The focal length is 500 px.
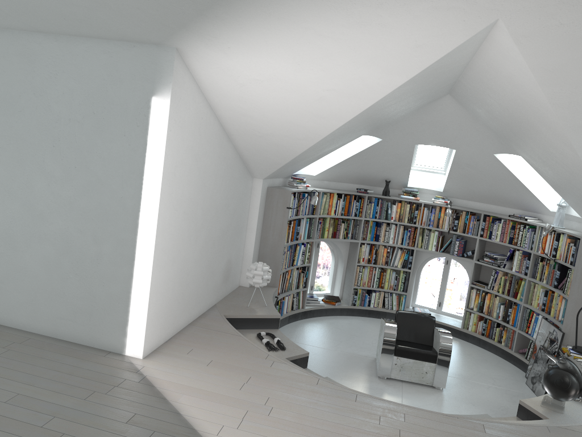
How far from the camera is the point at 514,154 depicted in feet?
20.9

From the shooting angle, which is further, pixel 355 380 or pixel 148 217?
pixel 355 380

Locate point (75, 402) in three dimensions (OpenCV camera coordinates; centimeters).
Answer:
(-151, 139, 352)

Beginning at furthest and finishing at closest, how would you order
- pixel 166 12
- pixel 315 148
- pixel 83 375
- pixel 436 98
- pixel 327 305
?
pixel 327 305
pixel 436 98
pixel 315 148
pixel 83 375
pixel 166 12

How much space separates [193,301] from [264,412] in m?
1.82

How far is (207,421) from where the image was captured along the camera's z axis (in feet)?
11.5

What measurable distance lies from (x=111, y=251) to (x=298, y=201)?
136 inches

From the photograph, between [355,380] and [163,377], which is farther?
[355,380]

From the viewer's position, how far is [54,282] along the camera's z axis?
443 cm

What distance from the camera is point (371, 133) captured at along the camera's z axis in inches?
266

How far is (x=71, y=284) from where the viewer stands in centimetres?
439

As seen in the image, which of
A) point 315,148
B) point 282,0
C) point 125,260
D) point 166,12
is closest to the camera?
point 282,0

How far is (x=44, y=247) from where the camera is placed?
4425 mm

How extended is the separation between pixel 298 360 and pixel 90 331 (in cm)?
209

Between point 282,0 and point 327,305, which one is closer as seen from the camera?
point 282,0

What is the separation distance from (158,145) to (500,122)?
3639 millimetres

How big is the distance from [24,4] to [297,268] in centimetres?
506

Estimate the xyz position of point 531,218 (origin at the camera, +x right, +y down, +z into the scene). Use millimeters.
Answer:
(3495, 216, 7332)

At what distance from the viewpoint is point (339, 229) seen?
812 cm

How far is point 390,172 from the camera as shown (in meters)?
8.07

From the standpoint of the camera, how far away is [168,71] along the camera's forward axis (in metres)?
4.04

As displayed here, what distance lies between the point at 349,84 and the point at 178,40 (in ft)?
4.53

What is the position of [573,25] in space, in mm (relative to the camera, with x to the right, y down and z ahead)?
(1613, -1011, 2874)
